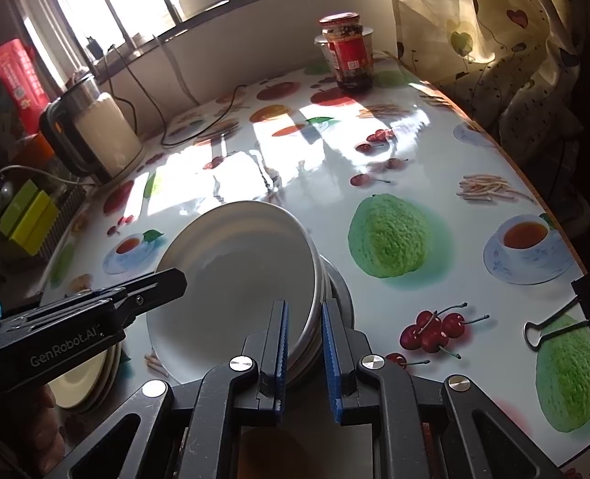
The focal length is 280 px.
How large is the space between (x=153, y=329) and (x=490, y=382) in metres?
0.219

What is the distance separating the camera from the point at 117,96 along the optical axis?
58.0 centimetres

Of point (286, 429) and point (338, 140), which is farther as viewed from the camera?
point (338, 140)

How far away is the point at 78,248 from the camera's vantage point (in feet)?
1.345

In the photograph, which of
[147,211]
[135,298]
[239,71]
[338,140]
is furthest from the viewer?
[239,71]

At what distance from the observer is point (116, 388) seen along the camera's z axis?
0.218 meters

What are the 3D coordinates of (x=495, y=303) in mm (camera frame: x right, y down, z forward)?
(147, 48, 166)

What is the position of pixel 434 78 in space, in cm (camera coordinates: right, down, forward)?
(28.8, -33.3, 46.3)

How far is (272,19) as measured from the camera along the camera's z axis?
1.635 feet

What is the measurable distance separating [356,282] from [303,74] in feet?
1.718

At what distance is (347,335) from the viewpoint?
9.4 centimetres

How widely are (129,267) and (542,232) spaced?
459mm

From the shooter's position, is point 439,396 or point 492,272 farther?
point 492,272

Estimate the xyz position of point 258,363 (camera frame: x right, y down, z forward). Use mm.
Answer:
(-12, 39, 82)

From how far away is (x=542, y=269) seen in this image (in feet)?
0.531

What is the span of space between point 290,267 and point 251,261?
30 mm

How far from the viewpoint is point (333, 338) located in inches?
3.60

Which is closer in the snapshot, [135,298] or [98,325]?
[98,325]

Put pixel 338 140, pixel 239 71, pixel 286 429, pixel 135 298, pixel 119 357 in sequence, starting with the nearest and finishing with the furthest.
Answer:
pixel 135 298
pixel 286 429
pixel 119 357
pixel 338 140
pixel 239 71

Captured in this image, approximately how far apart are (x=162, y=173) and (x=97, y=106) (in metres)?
0.221

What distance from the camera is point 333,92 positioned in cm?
44.4

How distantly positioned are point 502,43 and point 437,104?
0.854 feet

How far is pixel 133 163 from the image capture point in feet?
1.698
